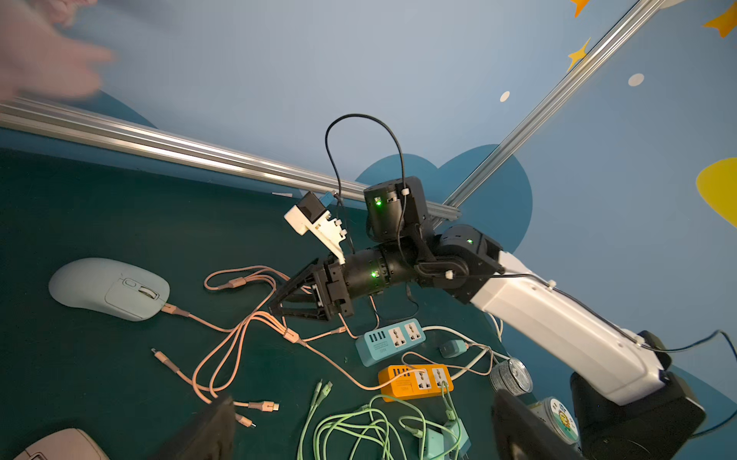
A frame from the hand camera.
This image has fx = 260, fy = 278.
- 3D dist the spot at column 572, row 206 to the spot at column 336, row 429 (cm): 72.5
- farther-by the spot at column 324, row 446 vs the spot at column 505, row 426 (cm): 25.9
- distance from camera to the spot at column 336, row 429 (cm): 36.3
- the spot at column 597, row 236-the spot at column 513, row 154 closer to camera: spot at column 597, row 236
